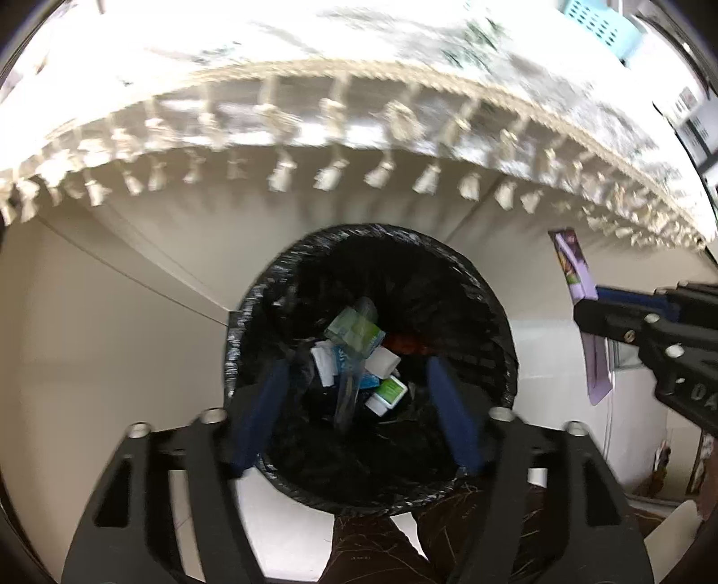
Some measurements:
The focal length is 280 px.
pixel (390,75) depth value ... 8.8 cm
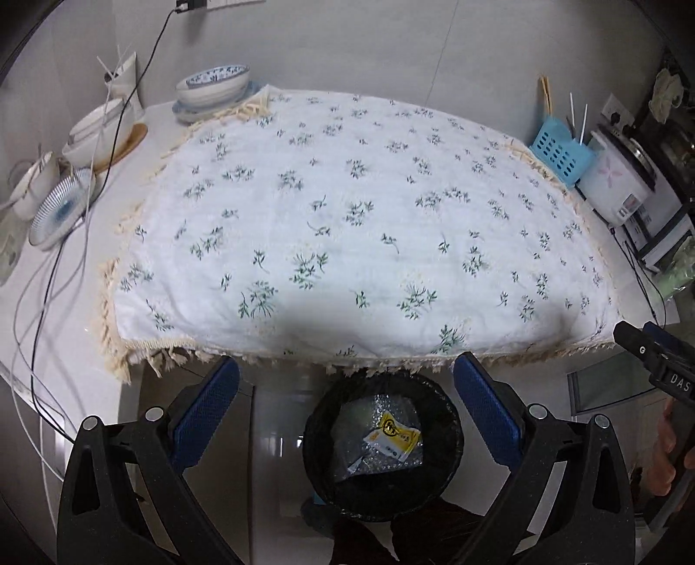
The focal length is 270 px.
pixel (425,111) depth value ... 49.5 cm
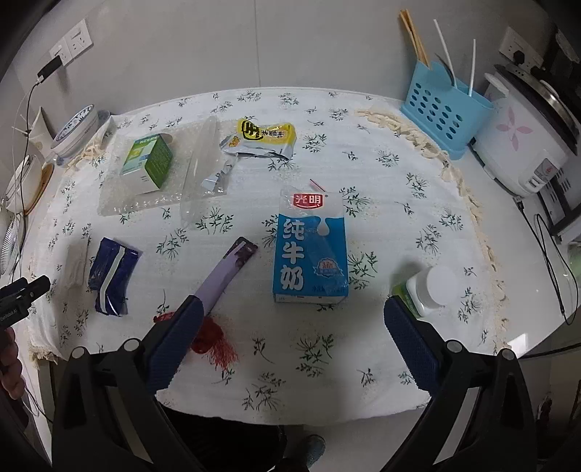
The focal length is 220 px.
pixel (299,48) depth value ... 31.4 cm
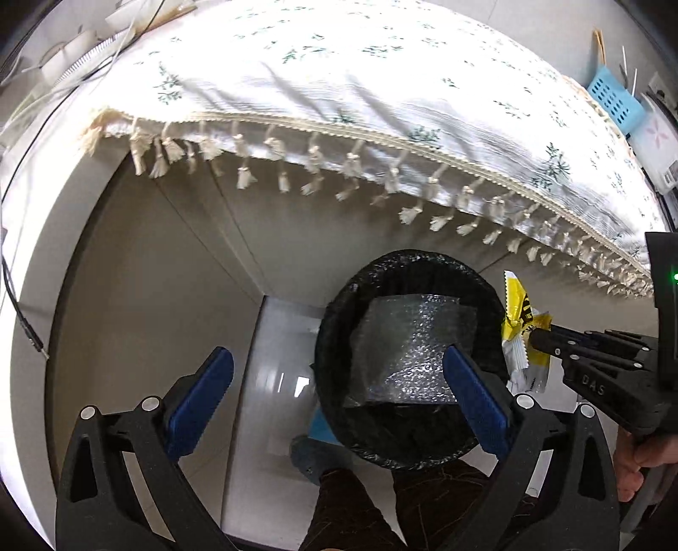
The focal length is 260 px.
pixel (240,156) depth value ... 18.1 cm
